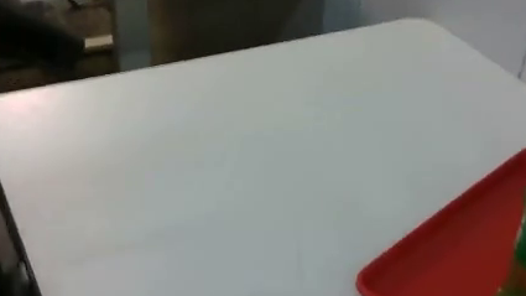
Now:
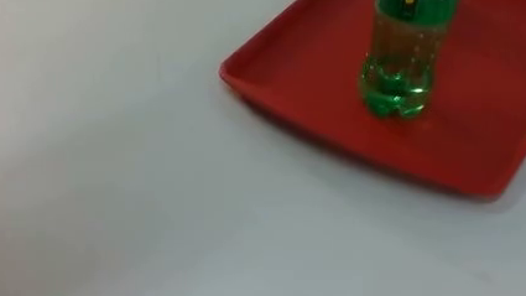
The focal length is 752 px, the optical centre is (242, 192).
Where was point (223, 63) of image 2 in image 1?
[359, 273]
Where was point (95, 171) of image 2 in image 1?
out of view
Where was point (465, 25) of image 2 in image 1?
out of view
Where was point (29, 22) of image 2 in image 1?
[191, 205]
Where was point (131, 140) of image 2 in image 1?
out of view
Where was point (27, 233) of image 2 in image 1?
out of view
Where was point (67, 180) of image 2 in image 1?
out of view
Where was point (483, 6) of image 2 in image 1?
out of view
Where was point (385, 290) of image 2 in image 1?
out of view
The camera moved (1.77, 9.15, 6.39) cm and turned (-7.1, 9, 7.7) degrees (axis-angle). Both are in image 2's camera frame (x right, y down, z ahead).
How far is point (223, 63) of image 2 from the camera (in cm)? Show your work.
In image 1: (359, 273)
Lens distortion: small
Corrected for the turn = (359, 273) rotated by (7.1, -9, -7.7) degrees = (243, 171)
Shift in y = 171 - 63 = 108 px
Pixels from centre = 171 - 192 = -21 px
Depth = (focal length · move down - pixels from centre · move ahead) / shift = (752 · 9.15 - (-21) · 6.39) / 108 = (6880.8 - (-134.19)) / 108 = 7014.99 / 108 = 65.0 cm
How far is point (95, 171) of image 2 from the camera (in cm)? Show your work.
In image 1: out of view, so can't triangulate
Depth by eye ≈ 57.5 cm
